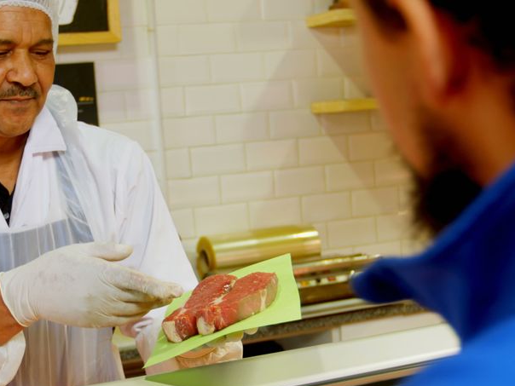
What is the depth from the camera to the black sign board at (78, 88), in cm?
357.4
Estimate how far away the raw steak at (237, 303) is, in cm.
137.3
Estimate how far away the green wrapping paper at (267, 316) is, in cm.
135.3
